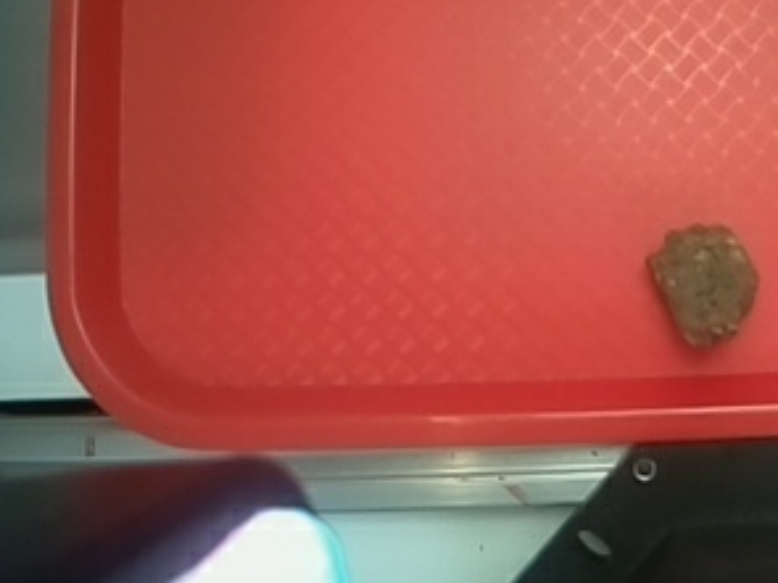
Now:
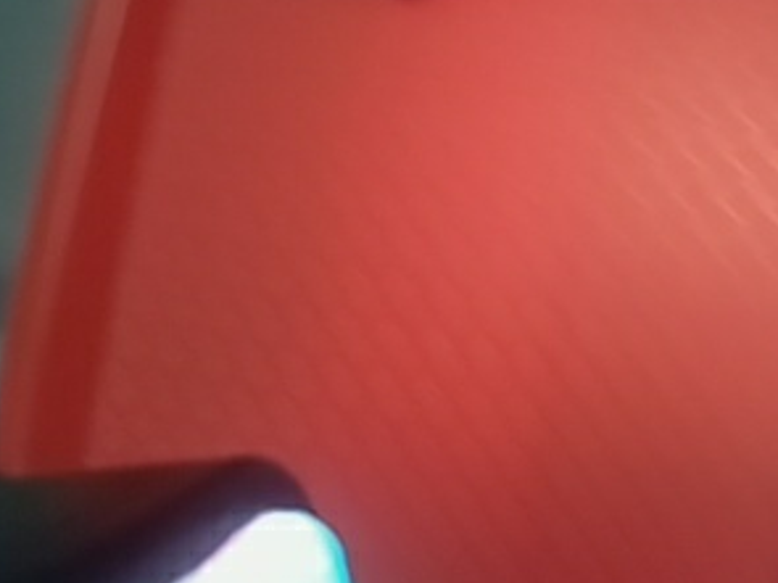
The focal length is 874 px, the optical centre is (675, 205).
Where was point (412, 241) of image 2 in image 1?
[326, 92]
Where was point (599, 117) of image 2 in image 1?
out of view
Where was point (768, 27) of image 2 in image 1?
out of view
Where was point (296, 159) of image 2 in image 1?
[231, 53]
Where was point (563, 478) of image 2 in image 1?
[466, 233]
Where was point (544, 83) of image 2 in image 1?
out of view
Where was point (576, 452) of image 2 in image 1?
[472, 213]
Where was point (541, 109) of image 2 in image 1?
out of view
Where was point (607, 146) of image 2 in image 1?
out of view
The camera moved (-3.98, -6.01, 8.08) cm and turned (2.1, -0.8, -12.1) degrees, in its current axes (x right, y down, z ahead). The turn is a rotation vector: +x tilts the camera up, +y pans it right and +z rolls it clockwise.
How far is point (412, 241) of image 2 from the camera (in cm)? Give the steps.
In image 1: (326, 92)
Lens distortion: small
With the camera's turn undone = (326, 92) rotated by (-2.1, 0.8, 12.1) degrees = (370, 56)
Disparity in y = 56 - 241 = -185 px
Pixels from centre = 56 - 205 = -149 px
Depth = (focal length * move down - pixels from centre * move ahead) / disparity = (874 * (-6.01) - (-149) * 8.08) / (-185) = (-5252.74 - (-1203.92)) / (-185) = -4048.82 / (-185) = 21.9 cm
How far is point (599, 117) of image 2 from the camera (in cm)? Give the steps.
In image 1: out of view, so can't triangulate
Estimated depth: about 21.9 cm
